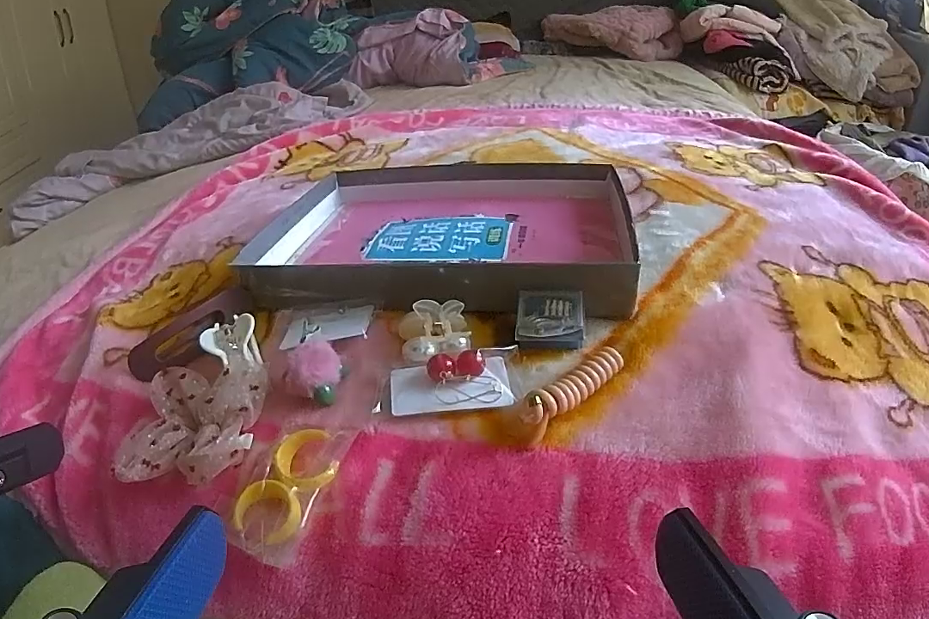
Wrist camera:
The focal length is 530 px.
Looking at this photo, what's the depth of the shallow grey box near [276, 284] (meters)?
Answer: That's 0.378 meters.
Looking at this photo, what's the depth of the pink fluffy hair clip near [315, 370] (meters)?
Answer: That's 0.303 meters.
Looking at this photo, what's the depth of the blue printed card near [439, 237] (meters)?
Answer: That's 0.453 meters.
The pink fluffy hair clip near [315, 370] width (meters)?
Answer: Something like 0.035 meters.
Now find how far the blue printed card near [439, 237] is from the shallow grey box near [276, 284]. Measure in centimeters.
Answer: Approximately 15.1 centimeters.
